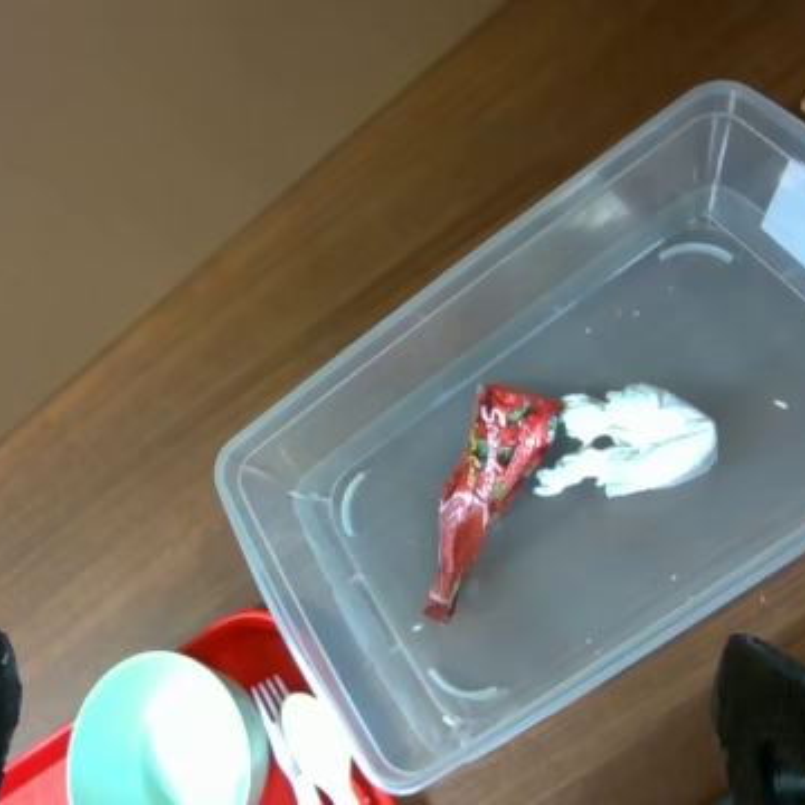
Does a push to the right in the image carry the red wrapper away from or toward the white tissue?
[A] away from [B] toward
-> [B]
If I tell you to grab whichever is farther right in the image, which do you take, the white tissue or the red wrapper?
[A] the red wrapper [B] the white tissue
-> [B]
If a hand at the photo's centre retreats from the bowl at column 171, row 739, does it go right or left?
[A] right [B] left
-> [A]
